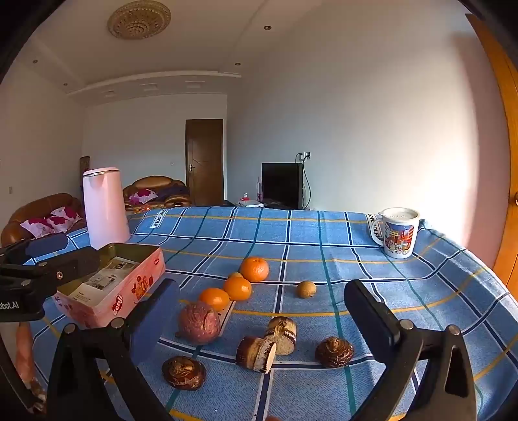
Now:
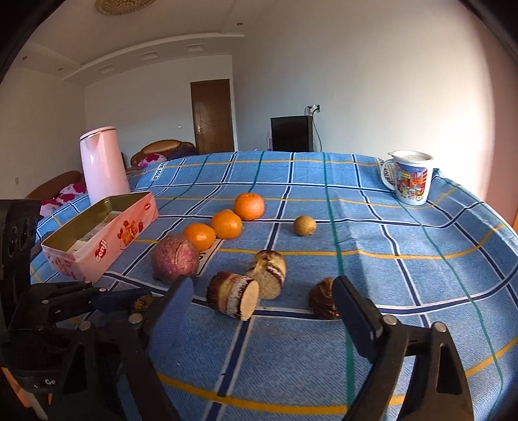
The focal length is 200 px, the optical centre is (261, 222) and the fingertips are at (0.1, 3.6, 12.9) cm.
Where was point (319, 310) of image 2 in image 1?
[325, 362]
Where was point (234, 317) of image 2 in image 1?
[259, 371]
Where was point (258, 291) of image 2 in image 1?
[275, 350]
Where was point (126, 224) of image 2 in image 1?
[138, 280]
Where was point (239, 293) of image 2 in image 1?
[265, 354]
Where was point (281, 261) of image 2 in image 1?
[293, 325]
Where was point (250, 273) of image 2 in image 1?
[269, 336]
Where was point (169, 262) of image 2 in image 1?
[198, 328]
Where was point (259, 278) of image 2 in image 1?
[277, 341]
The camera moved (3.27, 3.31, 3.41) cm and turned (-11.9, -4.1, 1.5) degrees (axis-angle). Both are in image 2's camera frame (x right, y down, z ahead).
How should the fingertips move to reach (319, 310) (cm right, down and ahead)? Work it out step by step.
In image 1: (325, 362)
Lens distortion: too large to triangulate
Depth by eye ≈ 13.3 cm
Right of the camera ≈ 4.3 cm
Down from the camera ≈ 6.5 cm
From the fingertips = (right, down, depth) - fingertips = (4.3, 6.5, 13.3) - (0.1, 3.6, 12.9) = (4.2, 2.9, 0.4) cm
Would closing now pinch that exact spot? no
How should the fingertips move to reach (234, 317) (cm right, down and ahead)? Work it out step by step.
In image 1: (259, 371)
Lens distortion: significant, but it mostly cancels in the depth
With the camera's turn undone = (259, 371) rotated by (11.9, 4.1, -1.5) degrees = (276, 314)
Shift in x = 276 - 234 = 42 px
Pixels from centre = 276 - 261 = 15 px
Depth = (focal length * move right - pixels from centre * move ahead) / shift = (200 * 3.27 - 15 * 3.41) / 42 = (654 - 51.15) / 42 = 602.85 / 42 = 14.4 cm
Right of the camera ≈ -2.1 cm
Down from the camera ≈ 7.4 cm
From the fingertips = (right, down, depth) - fingertips = (-2.1, 7.4, 14.4) - (0.1, 3.6, 12.9) = (-2.2, 3.8, 1.5) cm
Would closing now pinch that exact spot? no
